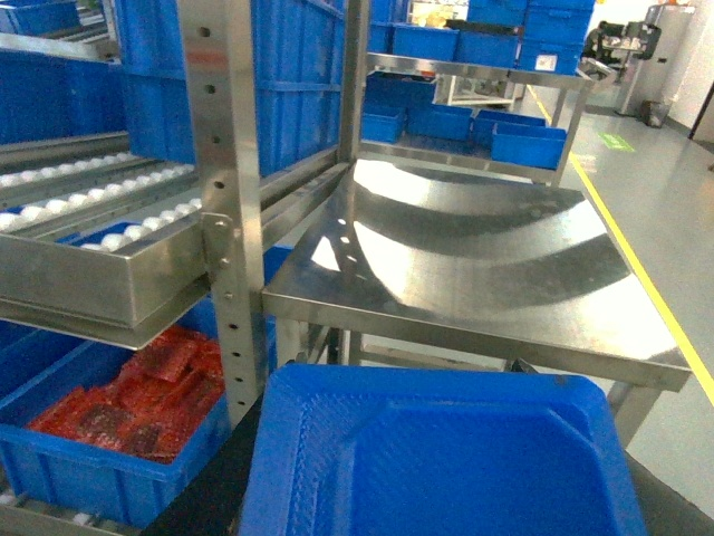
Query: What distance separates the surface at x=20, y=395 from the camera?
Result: 76.4 centimeters
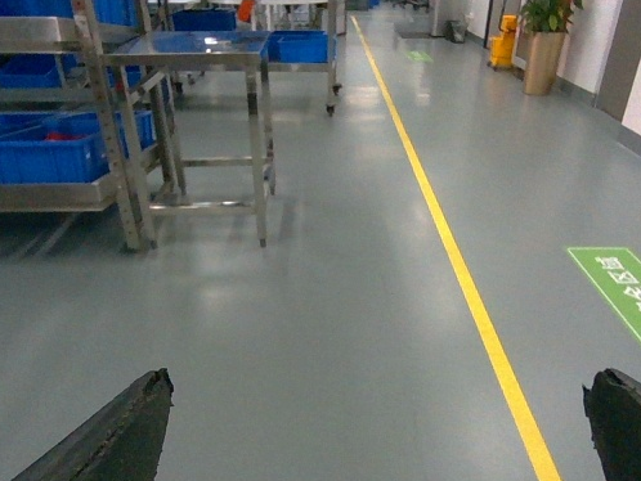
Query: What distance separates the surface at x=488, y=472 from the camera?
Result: 120.2 centimeters
